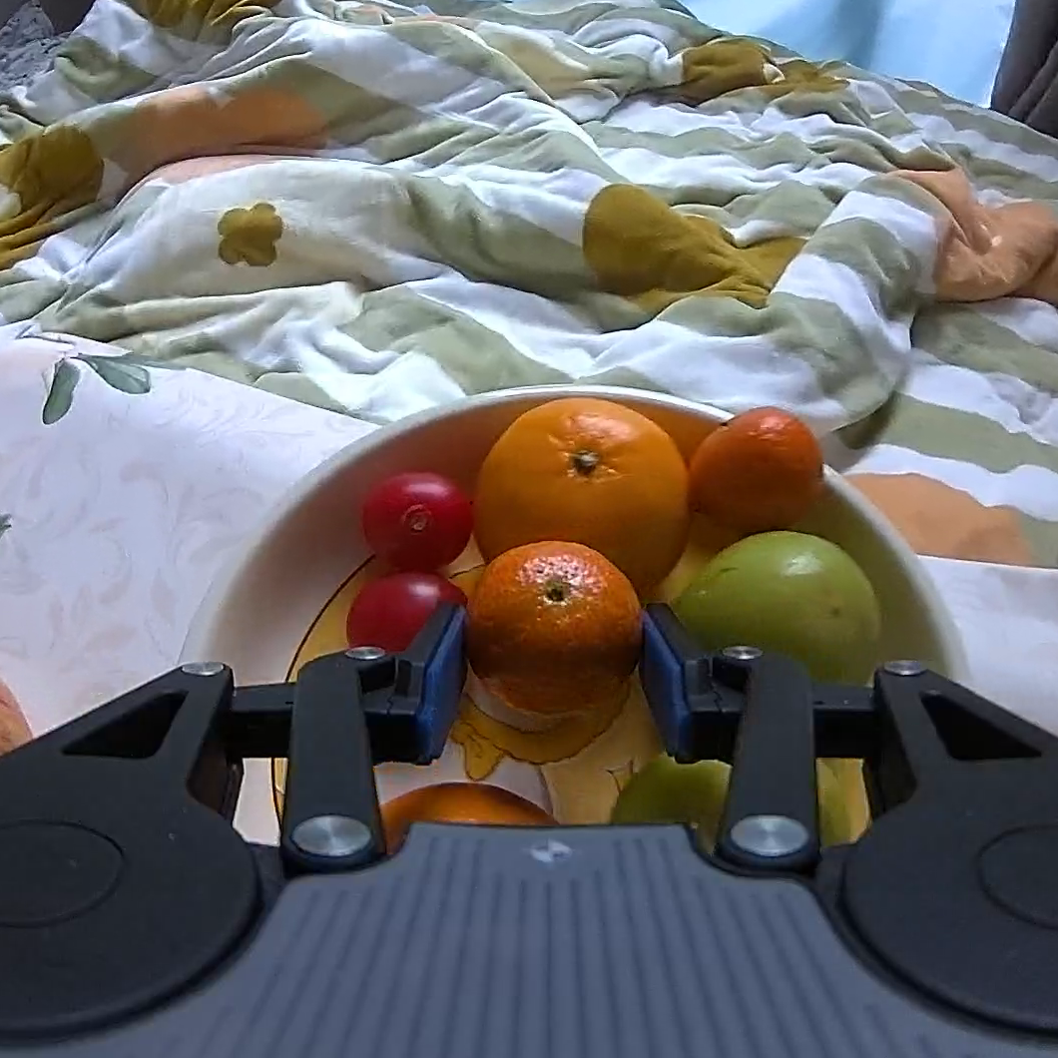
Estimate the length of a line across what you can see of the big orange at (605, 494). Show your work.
True span ≈ 5.5 cm
Endpoints: (482, 462), (688, 516)
Span in the image = sqrt((688 - 482)^2 + (516 - 462)^2) = 213 px
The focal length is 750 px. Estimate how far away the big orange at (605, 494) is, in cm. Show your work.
Distance from the camera = focal length * true span / span in the image = 750 * 5.5 / 213 = 19.4 cm
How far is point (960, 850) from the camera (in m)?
0.05
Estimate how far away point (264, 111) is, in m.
0.70
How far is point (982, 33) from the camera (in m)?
1.00
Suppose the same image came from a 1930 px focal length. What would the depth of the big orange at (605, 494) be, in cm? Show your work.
Distance from the camera = focal length * true span / span in the image = 1930 * 5.5 / 213 = 49.8 cm
